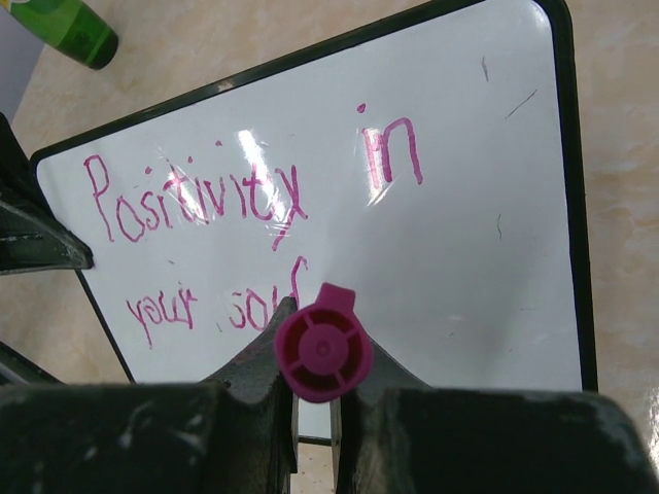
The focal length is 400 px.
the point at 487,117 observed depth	0.143 metres
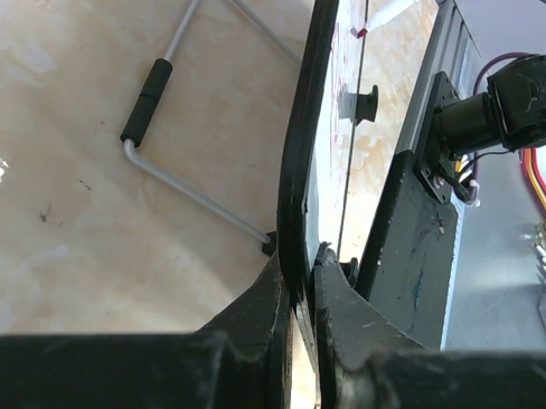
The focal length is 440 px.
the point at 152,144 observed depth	0.232 metres
